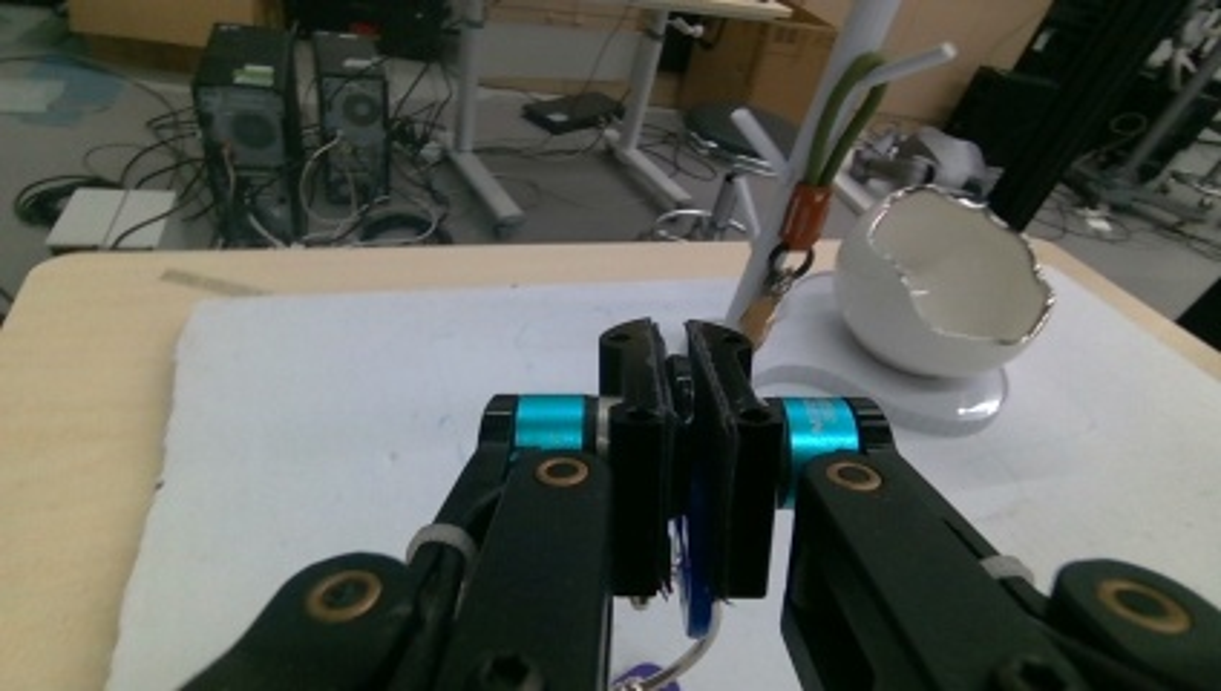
The span of the shiny round bowl from edge to edge is 5.0 in.
The distance from the camera to the shiny round bowl is 18.6 in.
